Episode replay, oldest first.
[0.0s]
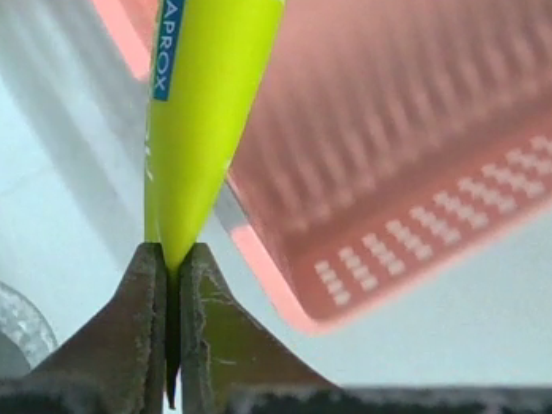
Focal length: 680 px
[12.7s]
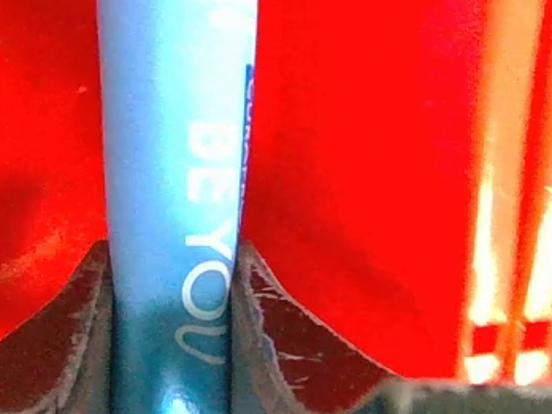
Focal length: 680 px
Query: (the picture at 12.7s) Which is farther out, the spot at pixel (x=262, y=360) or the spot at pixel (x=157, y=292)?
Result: the spot at pixel (x=157, y=292)
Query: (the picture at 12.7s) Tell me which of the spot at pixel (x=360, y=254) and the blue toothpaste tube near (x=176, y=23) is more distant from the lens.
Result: the spot at pixel (x=360, y=254)
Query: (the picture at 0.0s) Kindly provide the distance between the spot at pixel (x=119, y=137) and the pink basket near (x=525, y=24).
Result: approx. 23.5cm
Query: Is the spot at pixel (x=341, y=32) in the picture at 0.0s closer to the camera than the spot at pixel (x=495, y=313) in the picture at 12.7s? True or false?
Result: false
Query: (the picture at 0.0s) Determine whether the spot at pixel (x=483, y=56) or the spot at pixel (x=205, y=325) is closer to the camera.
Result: the spot at pixel (x=205, y=325)
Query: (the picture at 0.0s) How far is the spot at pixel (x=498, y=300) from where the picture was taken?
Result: approx. 42.6cm
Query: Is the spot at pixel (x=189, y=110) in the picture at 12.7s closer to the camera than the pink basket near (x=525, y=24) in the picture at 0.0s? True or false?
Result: true
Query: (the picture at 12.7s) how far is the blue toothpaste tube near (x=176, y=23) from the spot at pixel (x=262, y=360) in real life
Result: approx. 5.2cm
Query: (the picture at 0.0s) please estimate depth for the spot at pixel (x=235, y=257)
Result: approx. 40.3cm
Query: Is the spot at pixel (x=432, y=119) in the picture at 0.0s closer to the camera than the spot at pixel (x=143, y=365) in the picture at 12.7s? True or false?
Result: false
